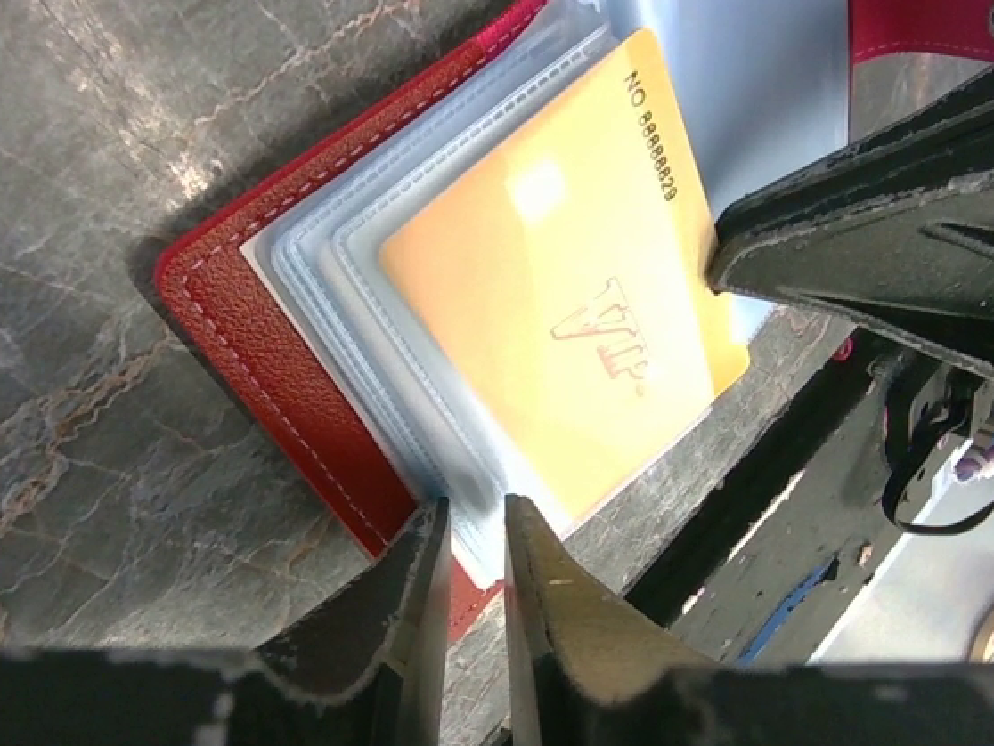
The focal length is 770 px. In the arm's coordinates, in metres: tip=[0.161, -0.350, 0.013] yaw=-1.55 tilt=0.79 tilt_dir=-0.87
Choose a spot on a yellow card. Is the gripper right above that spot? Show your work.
Yellow card: pixel (542, 266)
Going straight down, the gripper lands at: (474, 514)
Offset right in the picture ≈ 0.008 m
Offset up in the picture ≈ 0.049 m
Picture right, in the arm's axes = (cos(yaw), sin(yaw)) = (cos(-1.55), sin(-1.55)) = (0.021, -1.000)
Picture up, in the arm's axes = (-sin(yaw), cos(yaw)) = (1.000, 0.021)
Move = offset right * picture right + offset up * picture up = 0.008 * (0.021, -1.000) + 0.049 * (1.000, 0.021) = (0.049, -0.007) m
Target = tip + move = (0.161, -0.350) + (0.049, -0.007) = (0.210, -0.357) m
Length of the move = sqrt(0.049^2 + (-0.007)^2) = 0.049 m
Lined up (within 0.02 m)? 0.049 >= 0.02, so no
